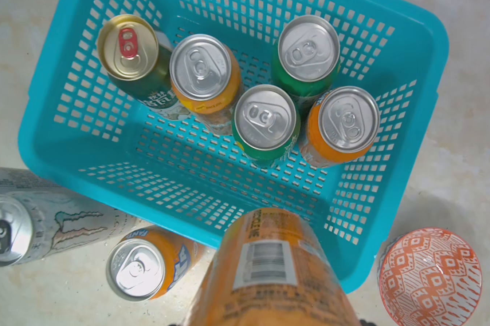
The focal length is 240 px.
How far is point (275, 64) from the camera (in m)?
0.22
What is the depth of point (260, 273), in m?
0.08
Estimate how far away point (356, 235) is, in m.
0.24
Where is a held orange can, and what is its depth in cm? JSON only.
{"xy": [267, 289], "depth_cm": 6.9}
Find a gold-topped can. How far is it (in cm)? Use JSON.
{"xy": [127, 47], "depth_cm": 21.0}
